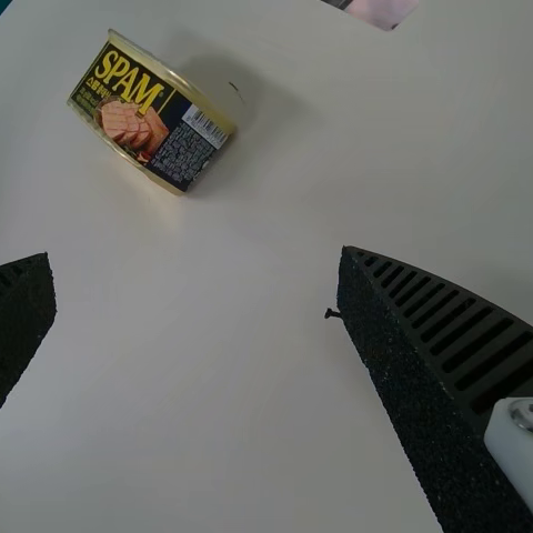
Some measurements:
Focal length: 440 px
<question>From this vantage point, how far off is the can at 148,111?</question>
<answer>The can at 148,111 sits about 22cm away.</answer>
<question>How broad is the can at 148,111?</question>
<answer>Something like 5cm.</answer>
